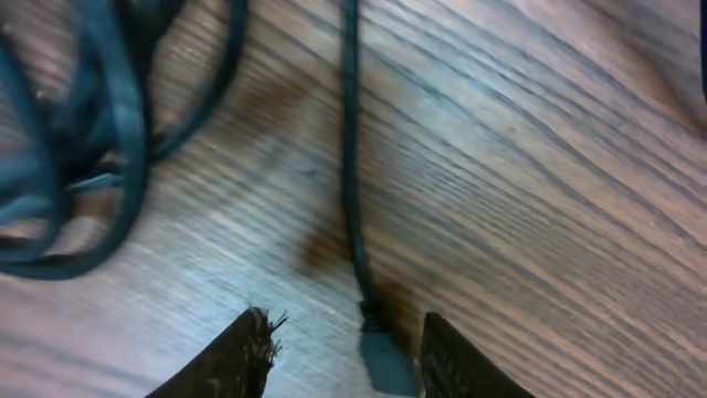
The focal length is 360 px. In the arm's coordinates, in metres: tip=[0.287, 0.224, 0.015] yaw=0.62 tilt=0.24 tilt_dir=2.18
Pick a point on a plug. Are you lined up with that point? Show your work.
Plug: pixel (386, 359)
Where the gripper would land: (350, 290)
Gap right in the image: about 0.013 m
Gap up in the image: about -0.024 m
Image right, in the arm's axes = (cos(yaw), sin(yaw)) = (cos(0.62), sin(0.62)) = (0.814, 0.581)
Image up, in the arm's axes = (-sin(yaw), cos(yaw)) = (-0.581, 0.814)
Move = gap right * image right + gap up * image up = 0.013 * (0.814, 0.581) + (-0.024) * (-0.581, 0.814) = (0.025, -0.012) m
Goal = tip + move = (0.287, 0.224) + (0.025, -0.012) = (0.312, 0.212) m
Length of the move = sqrt(0.025^2 + (-0.012)^2) = 0.028 m
Lined up (within 0.02 m)? 0.028 >= 0.02, so no
